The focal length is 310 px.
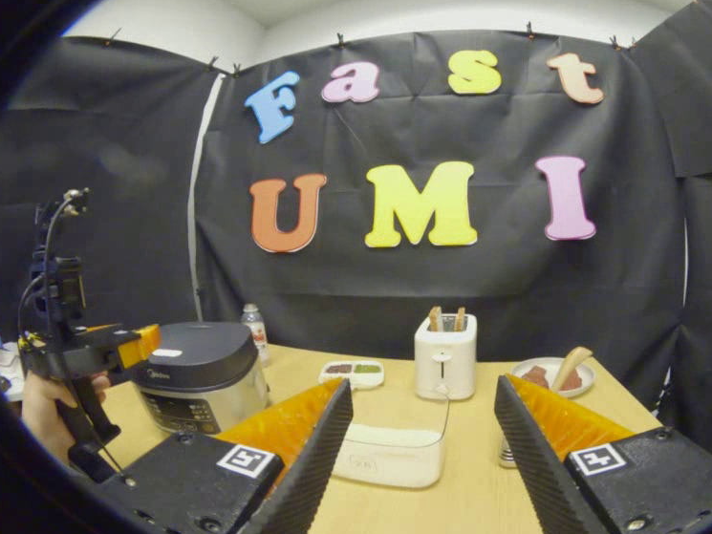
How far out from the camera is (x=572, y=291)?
2.415 feet

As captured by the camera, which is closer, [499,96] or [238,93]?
[499,96]

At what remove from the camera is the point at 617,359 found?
26.40 inches

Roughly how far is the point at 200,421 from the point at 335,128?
1.04 m

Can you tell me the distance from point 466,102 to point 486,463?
114.5cm

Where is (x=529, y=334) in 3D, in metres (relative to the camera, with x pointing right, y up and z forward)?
(0.508, -0.236, 0.787)

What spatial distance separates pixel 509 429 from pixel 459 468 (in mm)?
355

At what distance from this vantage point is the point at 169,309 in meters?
1.01

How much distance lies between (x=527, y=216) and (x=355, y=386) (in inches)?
28.21

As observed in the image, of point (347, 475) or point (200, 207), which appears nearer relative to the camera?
point (347, 475)

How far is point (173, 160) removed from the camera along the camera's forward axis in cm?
102.3

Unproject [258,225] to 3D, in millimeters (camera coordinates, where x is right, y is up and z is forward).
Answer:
(-341, 156, 1016)

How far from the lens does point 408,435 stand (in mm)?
442

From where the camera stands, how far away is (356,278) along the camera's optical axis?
96.9cm

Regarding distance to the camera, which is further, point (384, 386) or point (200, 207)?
point (200, 207)

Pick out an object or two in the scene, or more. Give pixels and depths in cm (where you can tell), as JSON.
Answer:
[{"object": "table", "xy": [433, 523]}, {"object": "rice container", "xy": [387, 455], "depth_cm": 32.6}]

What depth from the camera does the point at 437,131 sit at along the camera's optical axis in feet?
3.00

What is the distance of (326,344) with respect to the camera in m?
1.00
